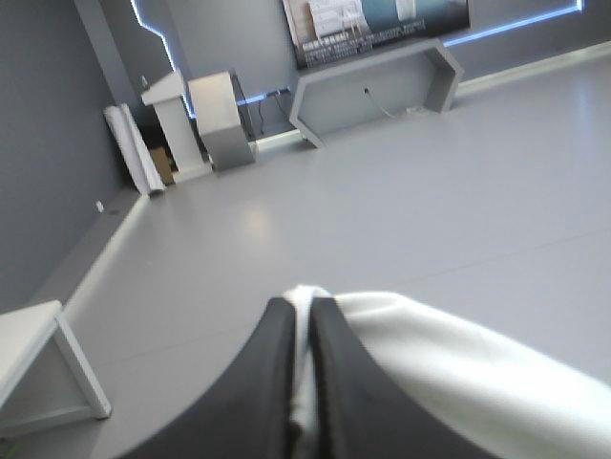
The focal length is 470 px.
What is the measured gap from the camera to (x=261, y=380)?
0.08 meters

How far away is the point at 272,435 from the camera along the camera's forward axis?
0.06 meters

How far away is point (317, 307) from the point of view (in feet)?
0.35

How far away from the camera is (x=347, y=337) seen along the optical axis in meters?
0.10

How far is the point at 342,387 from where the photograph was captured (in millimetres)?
77

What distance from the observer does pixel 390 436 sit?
0.06 meters

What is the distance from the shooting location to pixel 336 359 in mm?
86

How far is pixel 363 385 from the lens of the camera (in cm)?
7.7
